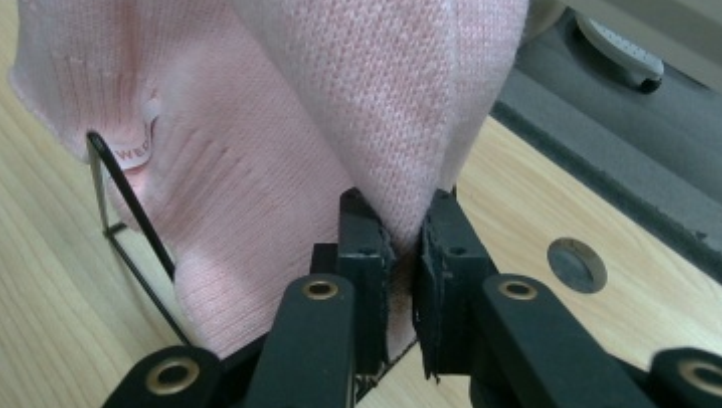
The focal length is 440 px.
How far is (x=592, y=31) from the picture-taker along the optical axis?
157.7 cm

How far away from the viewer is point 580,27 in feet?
5.432

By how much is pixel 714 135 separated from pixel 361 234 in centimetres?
186.6

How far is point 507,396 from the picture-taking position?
2.57 inches

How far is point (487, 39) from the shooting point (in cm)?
8.8

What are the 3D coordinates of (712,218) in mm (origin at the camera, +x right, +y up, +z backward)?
(1013, -40, -1259)

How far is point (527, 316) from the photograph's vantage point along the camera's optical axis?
0.063 meters

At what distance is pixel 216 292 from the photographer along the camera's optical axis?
162 millimetres

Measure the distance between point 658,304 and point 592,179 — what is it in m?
1.036

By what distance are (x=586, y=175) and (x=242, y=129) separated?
1332 millimetres

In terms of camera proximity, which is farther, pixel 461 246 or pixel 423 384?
pixel 423 384

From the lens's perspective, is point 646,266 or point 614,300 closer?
point 614,300

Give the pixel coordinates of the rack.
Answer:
[127,201]

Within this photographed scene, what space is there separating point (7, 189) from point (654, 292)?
19.21 inches

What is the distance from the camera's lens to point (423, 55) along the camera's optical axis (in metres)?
0.079

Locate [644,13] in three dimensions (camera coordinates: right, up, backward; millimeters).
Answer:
(713, 481, -1085)

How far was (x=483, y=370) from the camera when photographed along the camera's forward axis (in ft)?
0.235

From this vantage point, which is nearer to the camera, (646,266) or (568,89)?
(646,266)
